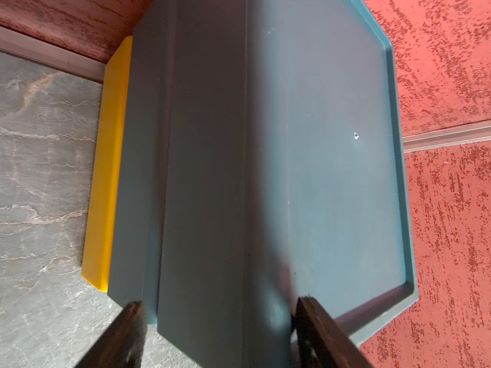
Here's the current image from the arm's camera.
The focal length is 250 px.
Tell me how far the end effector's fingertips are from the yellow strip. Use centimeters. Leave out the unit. 16.6
